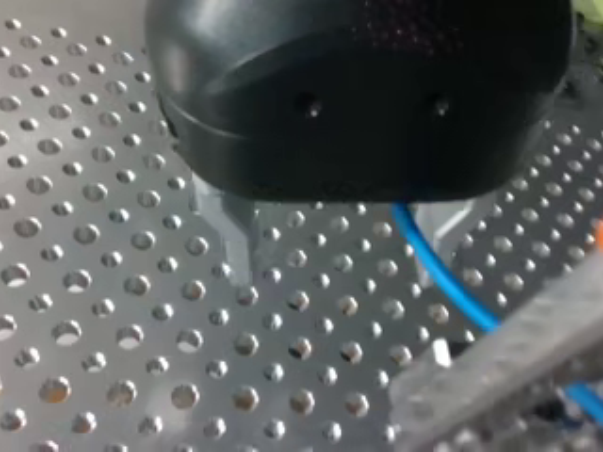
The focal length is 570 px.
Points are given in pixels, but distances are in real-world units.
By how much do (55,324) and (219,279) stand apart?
5.9 cm

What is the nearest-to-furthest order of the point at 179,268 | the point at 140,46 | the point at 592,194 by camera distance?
the point at 179,268
the point at 140,46
the point at 592,194

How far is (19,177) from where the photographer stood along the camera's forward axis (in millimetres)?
219

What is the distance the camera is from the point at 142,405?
0.601 ft

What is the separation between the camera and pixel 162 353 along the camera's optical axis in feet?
0.638

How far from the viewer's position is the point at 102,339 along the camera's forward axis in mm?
192

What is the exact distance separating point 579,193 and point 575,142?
0.131 feet

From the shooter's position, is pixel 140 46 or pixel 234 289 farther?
pixel 140 46

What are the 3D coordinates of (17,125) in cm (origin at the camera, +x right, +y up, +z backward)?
(-11.4, 4.1, -23.2)

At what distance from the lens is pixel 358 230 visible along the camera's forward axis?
24.9 cm

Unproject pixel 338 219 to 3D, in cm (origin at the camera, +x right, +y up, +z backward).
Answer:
(1.6, 0.3, -24.9)

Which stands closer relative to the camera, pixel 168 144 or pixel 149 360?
pixel 149 360

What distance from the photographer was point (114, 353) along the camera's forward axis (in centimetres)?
19.0

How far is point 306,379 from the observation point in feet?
0.666

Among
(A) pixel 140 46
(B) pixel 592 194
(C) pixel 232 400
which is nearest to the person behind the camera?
(C) pixel 232 400

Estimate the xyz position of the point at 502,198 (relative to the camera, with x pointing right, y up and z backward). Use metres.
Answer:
(0.099, 0.013, -0.285)

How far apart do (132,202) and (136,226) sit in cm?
1.2

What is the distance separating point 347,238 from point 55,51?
15.6 cm

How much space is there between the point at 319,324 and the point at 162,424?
6.9cm

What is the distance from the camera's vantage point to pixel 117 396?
7.19 inches

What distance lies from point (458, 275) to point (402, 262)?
26 mm

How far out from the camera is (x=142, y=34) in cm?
28.3

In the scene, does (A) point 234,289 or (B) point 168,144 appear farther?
(B) point 168,144
